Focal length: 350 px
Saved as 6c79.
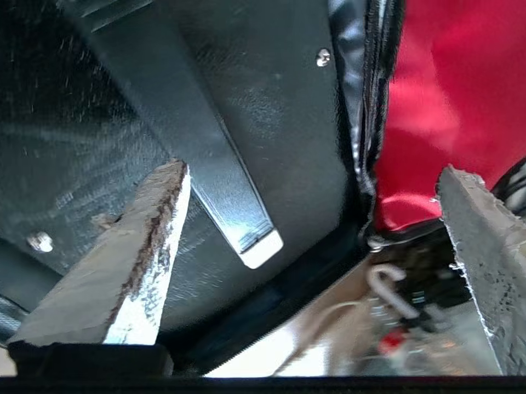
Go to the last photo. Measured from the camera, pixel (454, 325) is 0.56 m away.
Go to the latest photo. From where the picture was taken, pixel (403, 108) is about 0.21 m away.
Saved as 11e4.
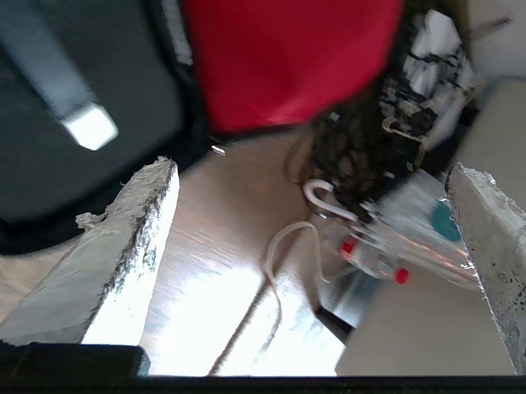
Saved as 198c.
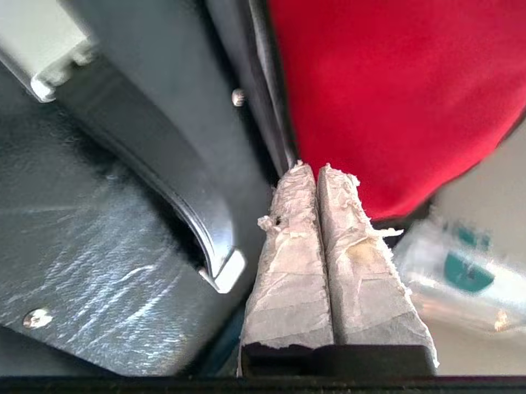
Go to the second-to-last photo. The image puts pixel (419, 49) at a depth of 0.69 m.
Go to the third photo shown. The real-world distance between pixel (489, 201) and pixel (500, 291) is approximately 0.28 m.
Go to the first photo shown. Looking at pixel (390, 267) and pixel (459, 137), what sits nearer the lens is pixel (459, 137).
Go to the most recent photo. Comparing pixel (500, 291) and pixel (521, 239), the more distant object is pixel (521, 239).
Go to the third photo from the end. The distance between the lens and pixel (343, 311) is 0.69 m.
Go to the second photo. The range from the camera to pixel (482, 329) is 0.60 m.
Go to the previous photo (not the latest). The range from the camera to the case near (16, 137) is 0.23 m.
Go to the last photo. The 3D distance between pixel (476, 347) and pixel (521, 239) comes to 0.23 m.
